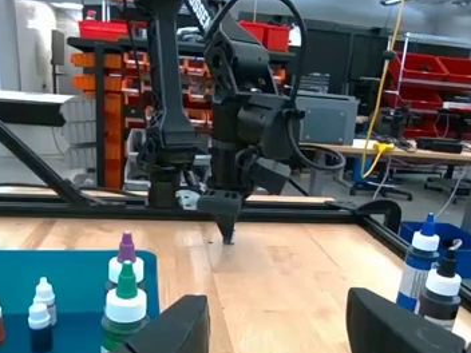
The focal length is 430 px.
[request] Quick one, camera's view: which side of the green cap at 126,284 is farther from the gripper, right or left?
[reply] Left.
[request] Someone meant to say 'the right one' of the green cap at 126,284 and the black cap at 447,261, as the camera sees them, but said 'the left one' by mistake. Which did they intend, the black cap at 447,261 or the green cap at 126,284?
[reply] The black cap.
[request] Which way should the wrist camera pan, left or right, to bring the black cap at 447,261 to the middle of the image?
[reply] Right.
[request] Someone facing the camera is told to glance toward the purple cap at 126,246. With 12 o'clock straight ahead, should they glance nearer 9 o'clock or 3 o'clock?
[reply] 3 o'clock.
